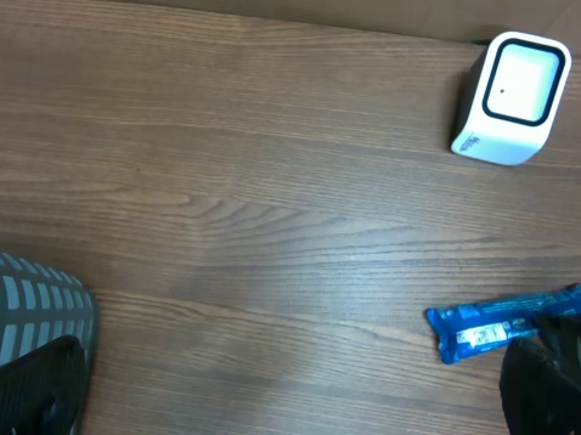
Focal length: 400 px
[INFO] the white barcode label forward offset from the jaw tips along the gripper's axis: 25.4cm
